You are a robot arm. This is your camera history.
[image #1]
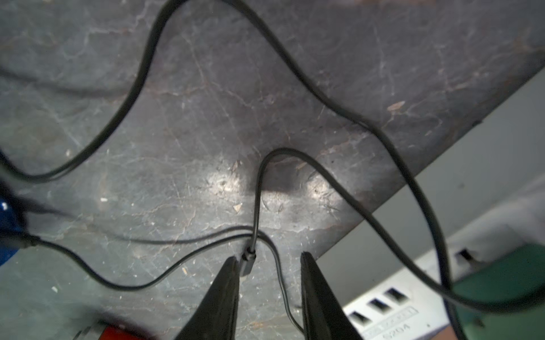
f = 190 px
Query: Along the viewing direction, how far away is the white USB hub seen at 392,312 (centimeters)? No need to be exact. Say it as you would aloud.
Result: nine centimetres
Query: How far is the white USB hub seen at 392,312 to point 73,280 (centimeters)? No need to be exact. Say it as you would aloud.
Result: twenty-one centimetres
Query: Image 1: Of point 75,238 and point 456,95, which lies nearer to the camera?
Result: point 456,95
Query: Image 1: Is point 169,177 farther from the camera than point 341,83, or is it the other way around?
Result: point 169,177
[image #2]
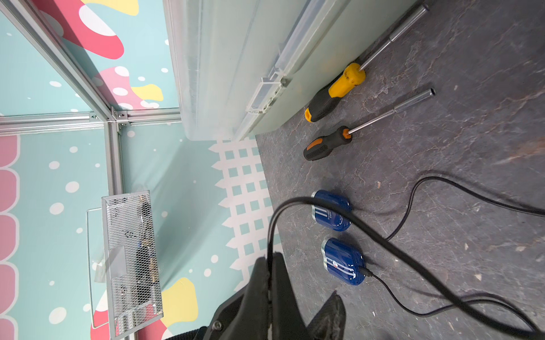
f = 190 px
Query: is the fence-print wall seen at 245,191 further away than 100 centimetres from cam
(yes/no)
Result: no
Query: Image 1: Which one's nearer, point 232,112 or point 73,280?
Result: point 232,112
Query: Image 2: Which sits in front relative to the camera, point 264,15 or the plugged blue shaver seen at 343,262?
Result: point 264,15
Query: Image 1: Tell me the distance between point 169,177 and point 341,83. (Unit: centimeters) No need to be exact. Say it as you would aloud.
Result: nine centimetres
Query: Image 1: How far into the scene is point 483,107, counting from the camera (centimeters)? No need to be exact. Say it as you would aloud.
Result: eight centimetres
